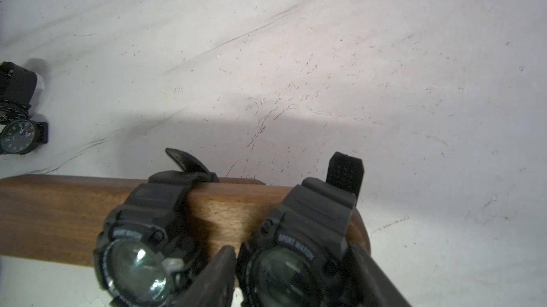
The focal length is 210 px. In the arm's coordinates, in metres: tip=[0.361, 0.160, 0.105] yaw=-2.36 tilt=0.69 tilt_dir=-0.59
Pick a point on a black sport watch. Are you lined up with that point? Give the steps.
Black sport watch: pixel (295, 263)
Going straight down, the gripper lands at: (290, 255)
Error right in the image ~ 0.004 m
Error up in the image ~ 0.001 m
Image right, in the arm's axes = (cos(yaw), sin(yaw)) = (cos(-2.36), sin(-2.36)) = (-0.710, -0.704)
Image up, in the arm's axes = (-sin(yaw), cos(yaw)) = (0.704, -0.710)
Move = error right * image right + error up * image up = 0.004 * (-0.710, -0.704) + 0.001 * (0.704, -0.710) = (-0.002, -0.004) m
Target = tip + move = (0.361, 0.160) + (-0.002, -0.004) = (0.359, 0.156) m
Distance to move = sqrt((-0.002)**2 + (-0.004)**2) = 0.004 m
Lined up (within 0.02 m)? 0.004 < 0.02, so yes
